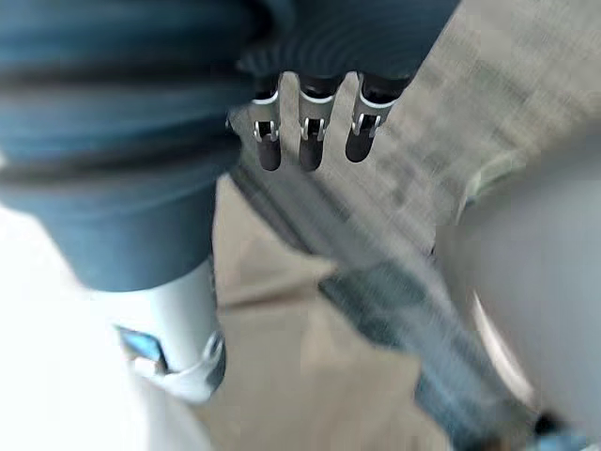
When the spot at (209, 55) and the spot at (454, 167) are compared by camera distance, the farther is the spot at (454, 167).
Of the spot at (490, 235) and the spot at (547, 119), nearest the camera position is the spot at (490, 235).
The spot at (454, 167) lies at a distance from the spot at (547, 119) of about 15.9 centimeters.
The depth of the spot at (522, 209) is 15.9 centimeters.
